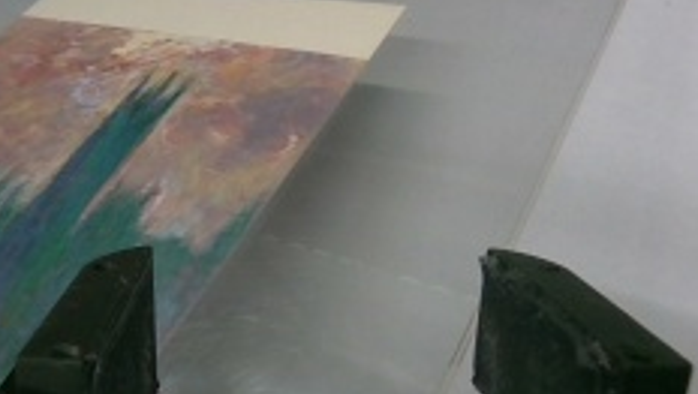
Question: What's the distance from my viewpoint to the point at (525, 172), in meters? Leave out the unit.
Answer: 0.166

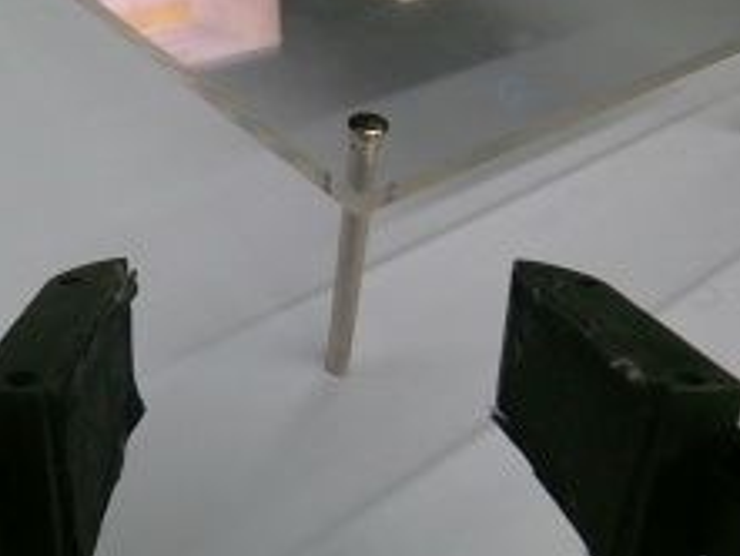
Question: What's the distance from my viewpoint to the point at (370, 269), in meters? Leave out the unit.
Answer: 0.209

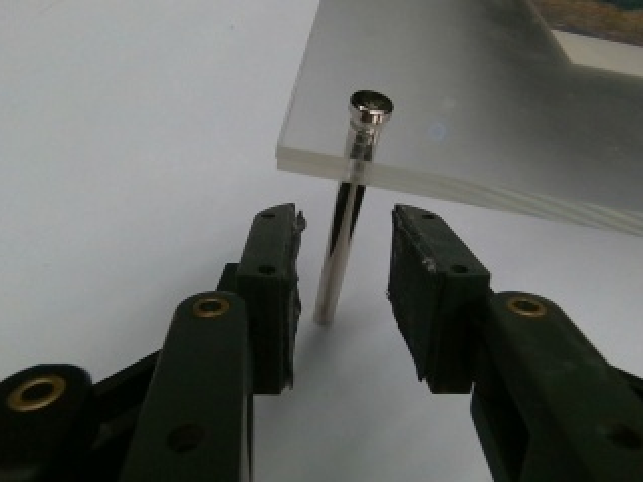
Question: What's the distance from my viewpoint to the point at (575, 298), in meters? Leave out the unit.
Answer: 0.144

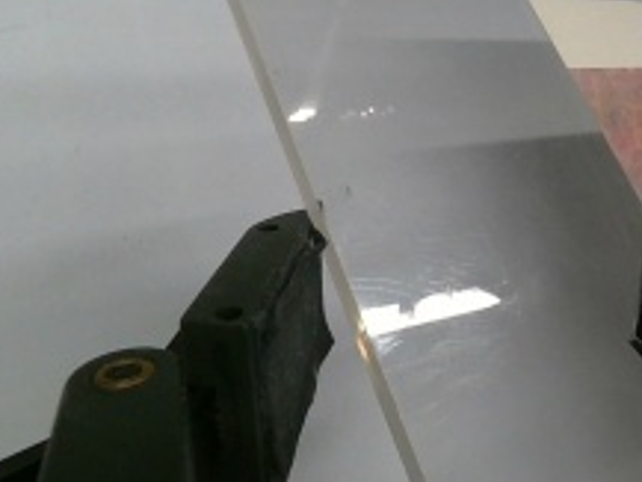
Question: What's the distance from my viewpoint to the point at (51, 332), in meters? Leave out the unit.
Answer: 0.128

